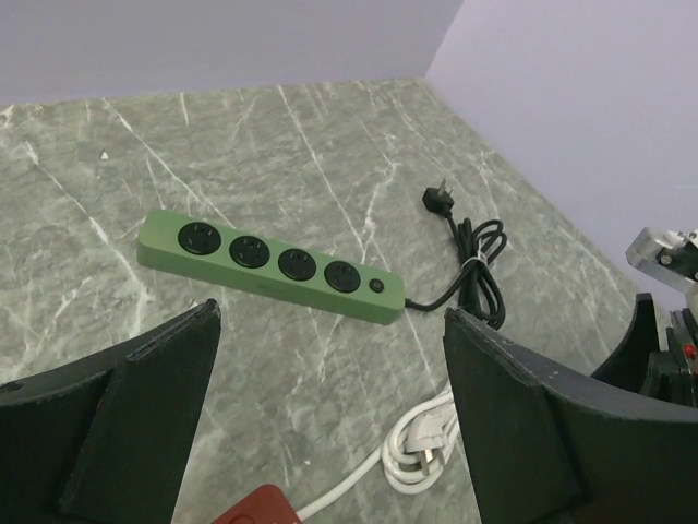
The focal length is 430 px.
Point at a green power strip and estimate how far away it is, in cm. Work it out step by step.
Pixel: (180, 245)
Edge pixels: (138, 233), (403, 302)
Size in the image = √((403 − 138)² + (302 − 233)²) = 274 px
Physical size ≈ 24.7 cm
Distance = focal length × physical size ÷ size in the image = 430 × 24.7 ÷ 274 = 38.8 cm
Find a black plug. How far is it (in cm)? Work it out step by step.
Pixel: (437, 199)
Edge pixels: (433, 188), (444, 217)
Size in the image = √((444 − 433)² + (217 − 188)²) = 31 px
Physical size ≈ 4.1 cm
Distance = focal length × physical size ÷ size in the image = 430 × 4.1 ÷ 31 = 56.9 cm
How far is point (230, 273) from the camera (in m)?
0.376
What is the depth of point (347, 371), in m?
0.383
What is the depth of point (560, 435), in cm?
6.9
